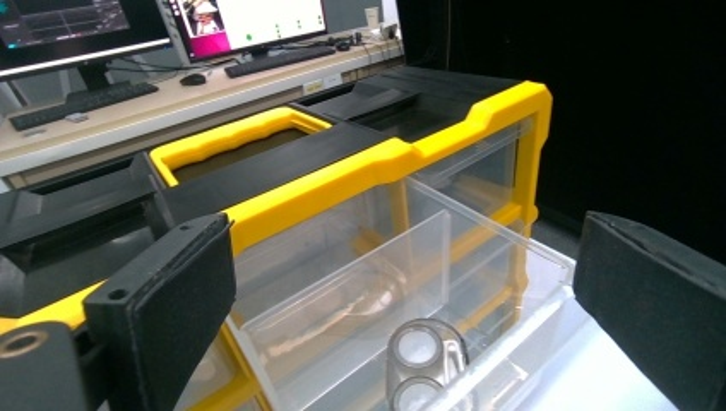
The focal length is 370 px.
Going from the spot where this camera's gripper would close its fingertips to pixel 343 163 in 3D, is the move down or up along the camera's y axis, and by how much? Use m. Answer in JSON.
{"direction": "up", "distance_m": 0.030}

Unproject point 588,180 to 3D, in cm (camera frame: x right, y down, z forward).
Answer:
(76.8, -8.6, 126.3)

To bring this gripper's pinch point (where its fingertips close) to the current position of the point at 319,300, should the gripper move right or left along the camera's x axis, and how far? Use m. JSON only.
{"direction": "left", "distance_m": 0.029}

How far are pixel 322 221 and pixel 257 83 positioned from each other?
1.162 m

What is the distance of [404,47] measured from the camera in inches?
54.13

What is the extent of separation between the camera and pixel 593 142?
3.859 ft

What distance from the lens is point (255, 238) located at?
0.563ft

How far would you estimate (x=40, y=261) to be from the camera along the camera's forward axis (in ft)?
0.555

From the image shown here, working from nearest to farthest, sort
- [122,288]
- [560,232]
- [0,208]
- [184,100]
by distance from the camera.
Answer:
[122,288] < [0,208] < [184,100] < [560,232]

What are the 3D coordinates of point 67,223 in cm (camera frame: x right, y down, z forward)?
(-14.5, 0.9, 18.0)

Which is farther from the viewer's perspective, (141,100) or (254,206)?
(141,100)

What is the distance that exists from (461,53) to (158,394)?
1.453 m

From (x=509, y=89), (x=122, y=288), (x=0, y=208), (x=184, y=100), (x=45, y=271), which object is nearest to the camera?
(x=122, y=288)

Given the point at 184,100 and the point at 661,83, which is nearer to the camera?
the point at 661,83

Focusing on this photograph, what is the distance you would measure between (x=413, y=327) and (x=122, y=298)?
16.4cm

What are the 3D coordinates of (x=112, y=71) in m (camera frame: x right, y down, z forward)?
(-0.996, -0.535, 1.462)

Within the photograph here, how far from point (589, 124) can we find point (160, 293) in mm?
1343

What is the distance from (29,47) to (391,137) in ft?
5.062

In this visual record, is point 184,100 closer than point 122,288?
No

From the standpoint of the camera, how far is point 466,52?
134.4 cm

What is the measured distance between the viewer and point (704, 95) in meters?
0.873

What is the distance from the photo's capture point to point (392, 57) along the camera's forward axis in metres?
1.464

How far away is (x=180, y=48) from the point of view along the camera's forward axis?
1392mm

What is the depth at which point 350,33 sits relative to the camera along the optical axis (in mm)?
1854

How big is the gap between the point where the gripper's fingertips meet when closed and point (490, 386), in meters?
0.057

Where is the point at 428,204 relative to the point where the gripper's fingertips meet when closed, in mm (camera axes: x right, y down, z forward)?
(27, -8, 92)
